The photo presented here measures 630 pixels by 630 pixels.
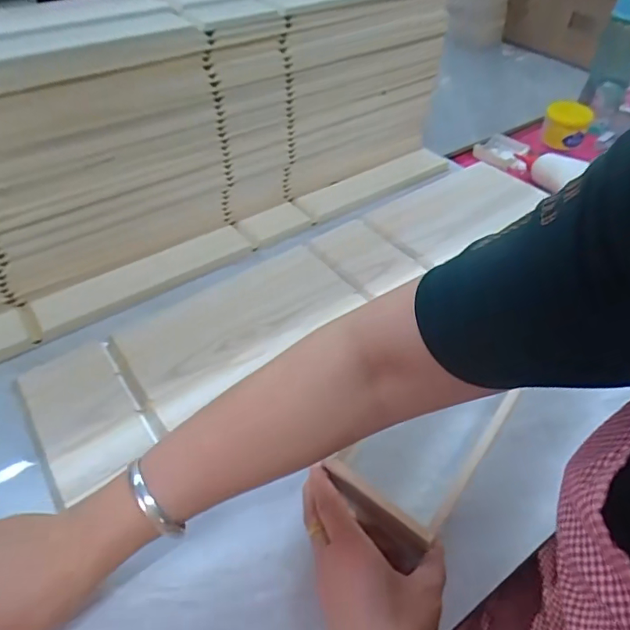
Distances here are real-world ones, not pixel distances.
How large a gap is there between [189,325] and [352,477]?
0.903 ft

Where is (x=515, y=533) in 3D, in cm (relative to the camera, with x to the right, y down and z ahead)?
(16.7, 18.2, 40.0)

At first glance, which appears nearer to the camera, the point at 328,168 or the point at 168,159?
the point at 168,159

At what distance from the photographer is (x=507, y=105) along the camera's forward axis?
114.6 centimetres

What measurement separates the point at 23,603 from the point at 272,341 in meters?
0.31

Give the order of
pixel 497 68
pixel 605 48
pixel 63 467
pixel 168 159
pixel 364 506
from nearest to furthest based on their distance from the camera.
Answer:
pixel 364 506
pixel 63 467
pixel 168 159
pixel 605 48
pixel 497 68

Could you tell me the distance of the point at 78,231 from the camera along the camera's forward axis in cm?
55.6

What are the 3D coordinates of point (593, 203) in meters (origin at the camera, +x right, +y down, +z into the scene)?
(0.117, -0.047, 0.202)

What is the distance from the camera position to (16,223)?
1.674 ft

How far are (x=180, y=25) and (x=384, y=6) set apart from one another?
0.28 meters

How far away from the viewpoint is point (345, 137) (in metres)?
0.71

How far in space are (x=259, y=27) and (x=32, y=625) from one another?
0.57 m

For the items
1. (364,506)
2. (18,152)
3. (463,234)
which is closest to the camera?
(364,506)

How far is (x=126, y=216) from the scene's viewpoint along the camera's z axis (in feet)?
1.90

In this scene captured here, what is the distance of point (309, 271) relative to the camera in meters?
0.61

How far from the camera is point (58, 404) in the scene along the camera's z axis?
0.47 metres

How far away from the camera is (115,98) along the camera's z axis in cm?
49.7

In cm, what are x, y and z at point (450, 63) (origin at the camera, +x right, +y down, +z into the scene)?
(32.0, -59.2, 113.1)

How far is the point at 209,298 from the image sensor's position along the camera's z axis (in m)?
0.58

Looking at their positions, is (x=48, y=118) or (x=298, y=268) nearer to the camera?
(x=48, y=118)

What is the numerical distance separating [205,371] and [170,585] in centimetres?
20.0

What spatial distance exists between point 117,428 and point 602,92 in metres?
1.00

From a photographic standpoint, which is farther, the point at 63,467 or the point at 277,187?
the point at 277,187
